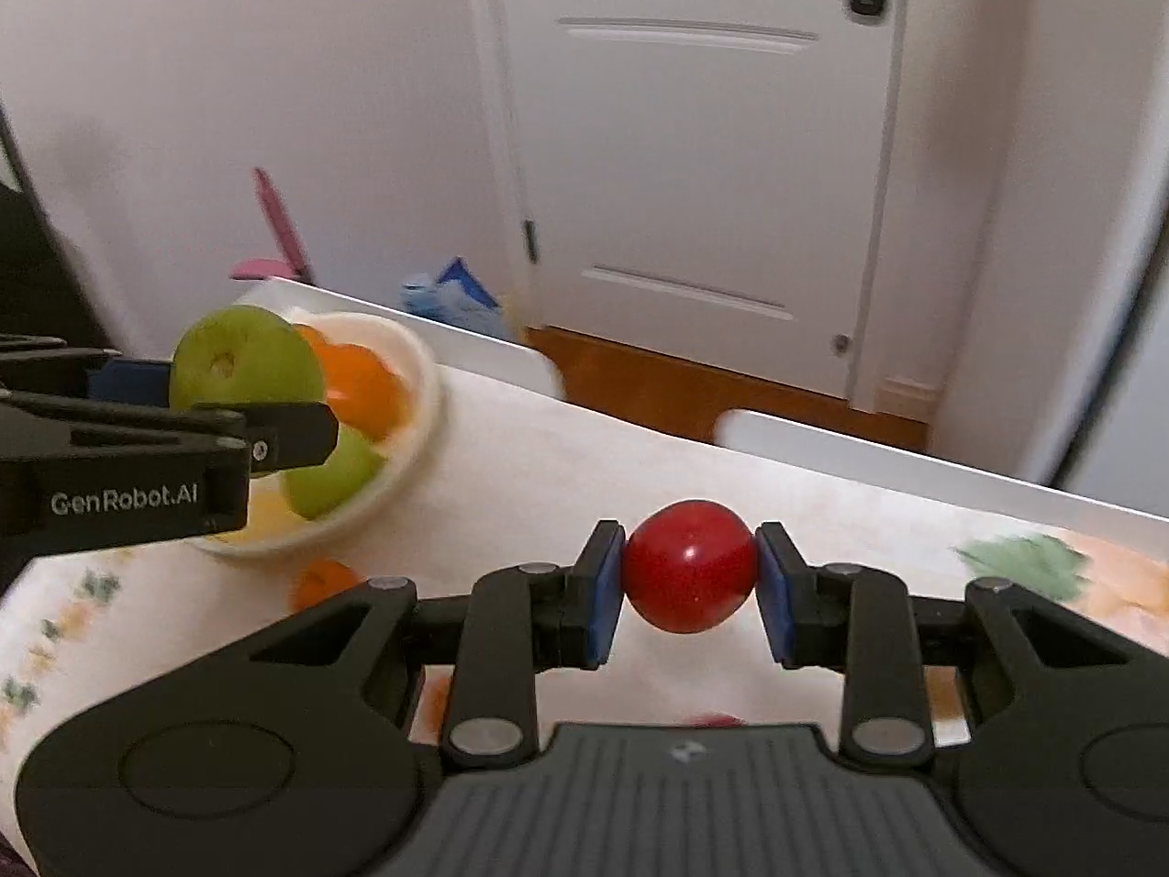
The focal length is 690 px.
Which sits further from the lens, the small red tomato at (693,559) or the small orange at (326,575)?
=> the small orange
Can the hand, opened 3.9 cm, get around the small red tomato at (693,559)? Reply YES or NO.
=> YES
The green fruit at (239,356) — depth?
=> approximately 16.4 cm
